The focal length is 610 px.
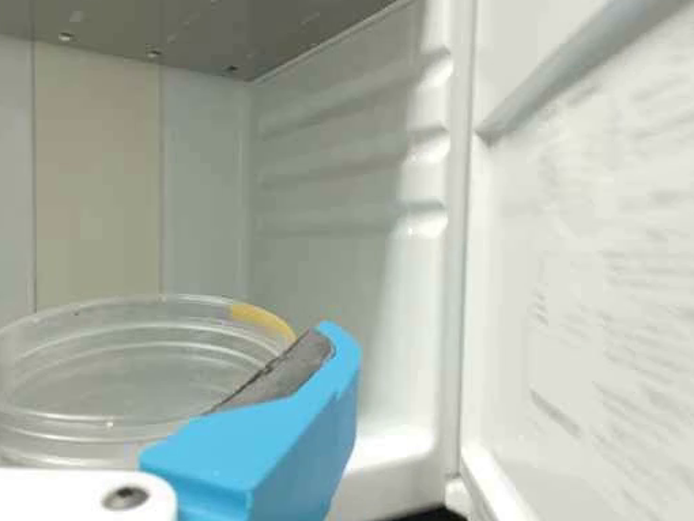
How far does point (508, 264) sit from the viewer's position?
12.59 inches

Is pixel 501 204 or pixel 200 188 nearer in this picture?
pixel 501 204

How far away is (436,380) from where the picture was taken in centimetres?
35.4

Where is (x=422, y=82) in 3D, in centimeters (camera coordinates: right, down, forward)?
(4.4, -10.5, 36.8)

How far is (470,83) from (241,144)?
0.242 metres

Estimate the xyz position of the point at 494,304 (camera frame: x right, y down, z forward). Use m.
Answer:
(0.079, 0.024, 0.334)

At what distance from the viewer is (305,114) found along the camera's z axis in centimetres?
47.1

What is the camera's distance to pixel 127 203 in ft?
1.593

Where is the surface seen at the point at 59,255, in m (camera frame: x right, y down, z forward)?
(-0.221, -0.004, 0.464)

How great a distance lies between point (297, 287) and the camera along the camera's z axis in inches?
18.98

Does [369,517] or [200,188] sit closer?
[369,517]

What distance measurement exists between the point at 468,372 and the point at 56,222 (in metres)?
0.325

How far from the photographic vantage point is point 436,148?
35.9cm

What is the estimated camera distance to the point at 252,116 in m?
0.530

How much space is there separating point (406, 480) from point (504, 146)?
0.189 m

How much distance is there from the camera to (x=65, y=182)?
46.6 centimetres

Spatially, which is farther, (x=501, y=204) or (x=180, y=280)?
(x=180, y=280)

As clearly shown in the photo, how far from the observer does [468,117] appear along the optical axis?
349mm

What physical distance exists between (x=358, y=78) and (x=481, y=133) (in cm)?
11.3

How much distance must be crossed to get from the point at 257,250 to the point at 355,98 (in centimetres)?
16.9

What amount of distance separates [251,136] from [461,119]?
236mm
